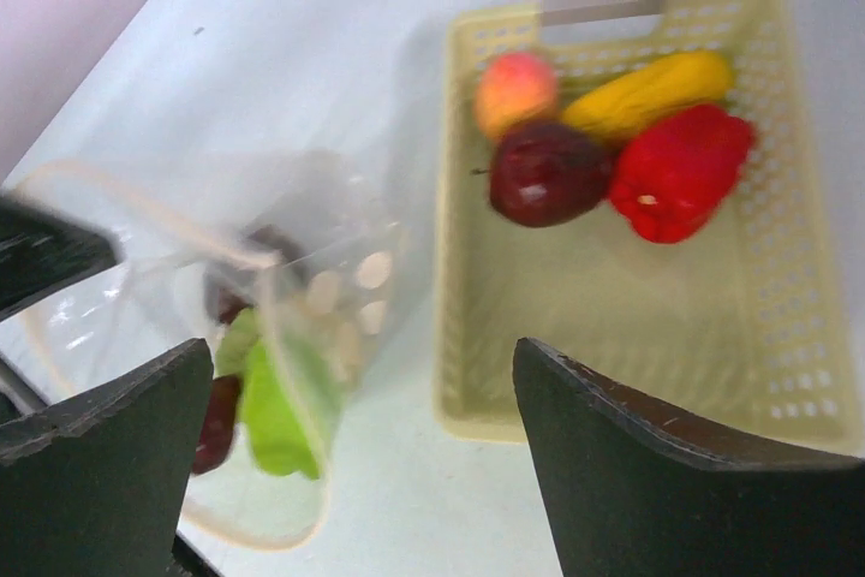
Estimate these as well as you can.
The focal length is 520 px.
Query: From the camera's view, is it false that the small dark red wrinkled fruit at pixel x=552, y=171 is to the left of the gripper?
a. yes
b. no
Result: a
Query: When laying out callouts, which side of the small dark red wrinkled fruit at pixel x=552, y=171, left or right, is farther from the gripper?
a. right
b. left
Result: a
